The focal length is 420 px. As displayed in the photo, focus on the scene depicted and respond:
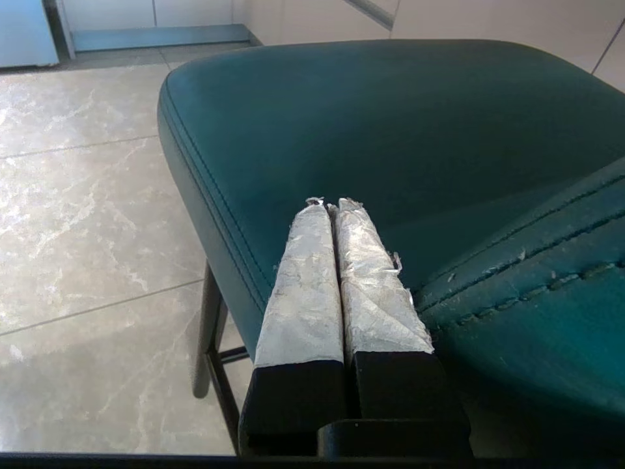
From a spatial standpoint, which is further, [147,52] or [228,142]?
[147,52]

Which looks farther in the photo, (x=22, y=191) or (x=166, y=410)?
(x=22, y=191)

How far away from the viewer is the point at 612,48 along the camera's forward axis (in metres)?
0.617

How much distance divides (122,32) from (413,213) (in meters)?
1.747

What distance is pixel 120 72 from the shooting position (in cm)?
154.5

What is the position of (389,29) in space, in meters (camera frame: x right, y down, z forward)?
(0.182, -0.488, 1.017)

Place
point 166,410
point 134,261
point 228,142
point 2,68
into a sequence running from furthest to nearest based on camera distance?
point 2,68 → point 134,261 → point 166,410 → point 228,142

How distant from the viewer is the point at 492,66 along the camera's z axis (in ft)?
1.375

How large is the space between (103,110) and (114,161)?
0.291 meters

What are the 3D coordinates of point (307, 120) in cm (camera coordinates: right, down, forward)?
(-0.4, -7.8, 29.0)

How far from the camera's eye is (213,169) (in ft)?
0.806

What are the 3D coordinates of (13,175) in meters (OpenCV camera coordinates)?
(-0.794, -0.156, 1.072)

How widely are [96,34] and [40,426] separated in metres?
1.443

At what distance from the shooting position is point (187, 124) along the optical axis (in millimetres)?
277

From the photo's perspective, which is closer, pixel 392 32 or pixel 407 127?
pixel 407 127

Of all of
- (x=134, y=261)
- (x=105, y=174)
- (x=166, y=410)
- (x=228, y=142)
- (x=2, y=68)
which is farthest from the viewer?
(x=2, y=68)

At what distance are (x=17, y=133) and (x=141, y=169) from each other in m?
0.405

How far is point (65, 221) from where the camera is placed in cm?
98.8

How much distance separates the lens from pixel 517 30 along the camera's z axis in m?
0.736

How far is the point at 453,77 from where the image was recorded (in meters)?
0.385

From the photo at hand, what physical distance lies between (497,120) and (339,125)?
133mm

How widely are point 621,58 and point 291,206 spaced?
0.631 meters

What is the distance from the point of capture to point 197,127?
10.78 inches
